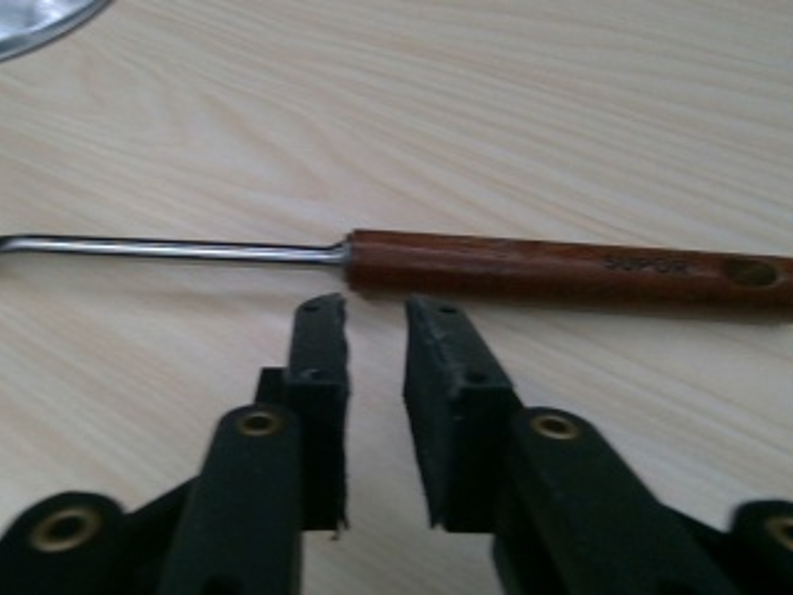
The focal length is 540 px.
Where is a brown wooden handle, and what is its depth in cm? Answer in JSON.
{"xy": [744, 288], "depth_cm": 13.8}
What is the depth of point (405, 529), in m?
0.126
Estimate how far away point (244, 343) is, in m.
0.152
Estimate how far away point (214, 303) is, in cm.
15.9
